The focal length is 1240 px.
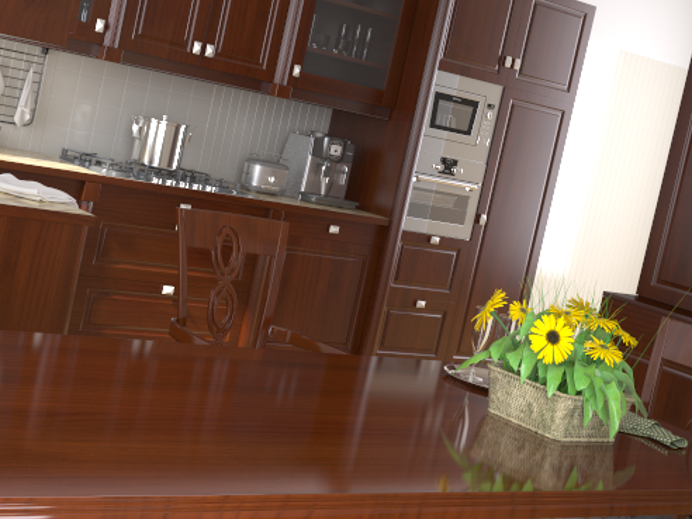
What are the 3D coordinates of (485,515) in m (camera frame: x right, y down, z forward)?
(0.19, 0.35, 1.78)

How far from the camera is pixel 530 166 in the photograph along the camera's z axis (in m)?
6.28

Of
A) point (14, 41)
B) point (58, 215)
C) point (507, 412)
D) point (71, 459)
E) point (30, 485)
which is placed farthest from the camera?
point (14, 41)

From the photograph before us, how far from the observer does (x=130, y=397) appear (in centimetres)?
182

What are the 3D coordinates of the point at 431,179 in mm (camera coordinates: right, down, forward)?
(394, -377, 5866)

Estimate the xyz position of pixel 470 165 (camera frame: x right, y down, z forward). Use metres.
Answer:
(0.59, -0.46, 6.04)

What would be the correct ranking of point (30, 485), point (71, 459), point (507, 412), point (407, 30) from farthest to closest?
point (407, 30) → point (507, 412) → point (71, 459) → point (30, 485)

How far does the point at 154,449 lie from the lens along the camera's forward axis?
5.25ft

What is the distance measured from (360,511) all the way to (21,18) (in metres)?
2.03

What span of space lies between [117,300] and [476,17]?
2.18m

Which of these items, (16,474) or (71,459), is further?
(71,459)

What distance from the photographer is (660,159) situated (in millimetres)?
7800

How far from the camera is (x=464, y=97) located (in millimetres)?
5921

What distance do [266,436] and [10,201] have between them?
1787mm

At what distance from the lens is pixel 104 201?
4851 millimetres

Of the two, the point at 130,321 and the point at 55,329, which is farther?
the point at 130,321

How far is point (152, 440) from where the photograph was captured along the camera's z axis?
1.63 metres

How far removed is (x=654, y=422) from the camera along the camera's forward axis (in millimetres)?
2456

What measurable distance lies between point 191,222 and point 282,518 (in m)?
1.45

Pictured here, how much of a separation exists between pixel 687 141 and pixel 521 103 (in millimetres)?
1578

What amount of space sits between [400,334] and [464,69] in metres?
1.29

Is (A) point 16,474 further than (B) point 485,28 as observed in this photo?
No

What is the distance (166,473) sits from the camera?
1515 mm
